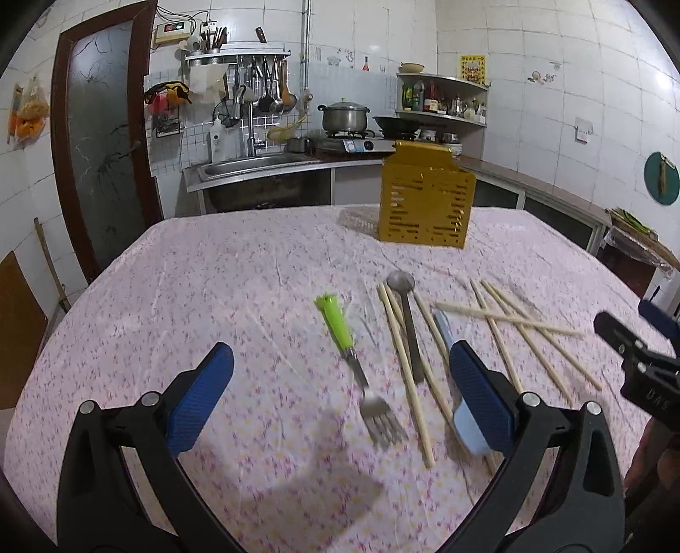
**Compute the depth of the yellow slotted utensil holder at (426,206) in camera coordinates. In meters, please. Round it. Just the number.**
0.39

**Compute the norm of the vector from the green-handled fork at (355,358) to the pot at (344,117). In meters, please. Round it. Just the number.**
1.30

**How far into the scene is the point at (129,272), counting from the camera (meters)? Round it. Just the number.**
0.33

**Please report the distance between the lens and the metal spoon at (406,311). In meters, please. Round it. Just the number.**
0.27

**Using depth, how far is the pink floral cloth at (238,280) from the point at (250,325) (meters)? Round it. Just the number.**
0.09

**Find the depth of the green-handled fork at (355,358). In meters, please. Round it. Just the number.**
0.23

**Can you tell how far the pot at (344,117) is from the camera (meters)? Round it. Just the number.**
1.19

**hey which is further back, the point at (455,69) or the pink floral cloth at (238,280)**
point at (455,69)

